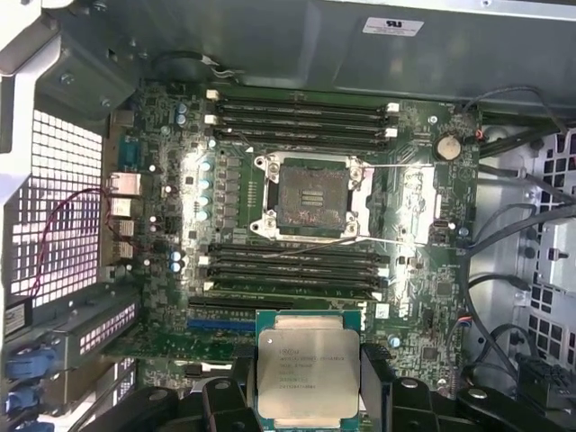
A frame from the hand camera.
(1) Quick one: is the green motherboard at x=414, y=271 closer to the lens than the cpu, or farther?
Solution: farther
(2) I need the open dark socket at the green motherboard at x=414, y=271. Do I move it left or right in the picture?
Solution: right
(3) What horizontal direction, left or right, takes the cpu to the green motherboard at x=414, y=271 in this picture?
Solution: right
(4) If the open dark socket were pushed to the cpu, would it move closer to the viewer or farther from the viewer?
Solution: closer
(5) Is the open dark socket over 4 cm across?
Solution: yes
